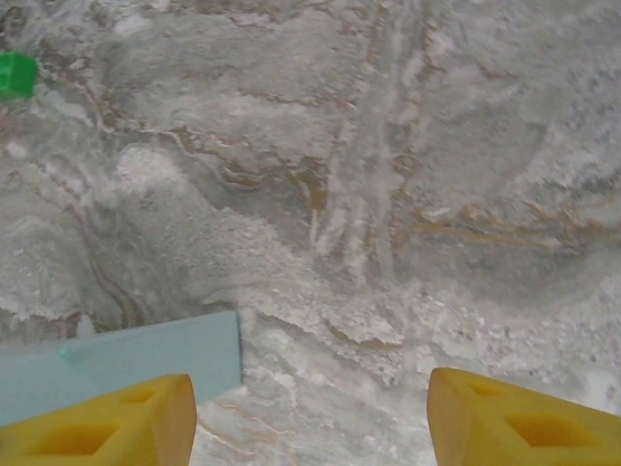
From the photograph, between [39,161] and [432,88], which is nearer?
[432,88]

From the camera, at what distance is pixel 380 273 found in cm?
21.0

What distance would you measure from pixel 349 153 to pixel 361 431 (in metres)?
0.136

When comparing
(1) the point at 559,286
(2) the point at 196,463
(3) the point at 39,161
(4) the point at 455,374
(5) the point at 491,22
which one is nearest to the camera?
(4) the point at 455,374

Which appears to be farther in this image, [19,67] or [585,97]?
[19,67]

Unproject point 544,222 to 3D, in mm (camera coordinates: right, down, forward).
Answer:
(96, -4, 179)

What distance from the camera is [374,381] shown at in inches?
8.13

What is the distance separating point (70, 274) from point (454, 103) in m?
0.286

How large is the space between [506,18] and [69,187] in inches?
12.21

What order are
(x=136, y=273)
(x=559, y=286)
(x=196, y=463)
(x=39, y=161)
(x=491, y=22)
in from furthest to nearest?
(x=39, y=161)
(x=136, y=273)
(x=196, y=463)
(x=491, y=22)
(x=559, y=286)

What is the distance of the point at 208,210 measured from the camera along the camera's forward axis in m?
0.263

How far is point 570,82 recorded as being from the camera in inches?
7.02

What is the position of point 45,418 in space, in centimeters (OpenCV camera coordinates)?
(-4.4, 3.1, 7.2)

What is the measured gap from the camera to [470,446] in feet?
0.237

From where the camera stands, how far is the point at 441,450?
8.8 centimetres

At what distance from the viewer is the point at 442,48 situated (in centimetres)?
20.4

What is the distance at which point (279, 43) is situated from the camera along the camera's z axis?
0.816ft

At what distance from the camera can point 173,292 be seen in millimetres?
270

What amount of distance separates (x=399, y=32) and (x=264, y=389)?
0.645ft

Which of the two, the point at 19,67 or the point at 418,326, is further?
the point at 19,67

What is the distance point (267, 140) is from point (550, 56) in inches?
5.63

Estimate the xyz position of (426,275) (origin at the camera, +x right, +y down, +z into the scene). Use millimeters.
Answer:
(53, 19, 199)

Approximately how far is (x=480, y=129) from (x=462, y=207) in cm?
3.6
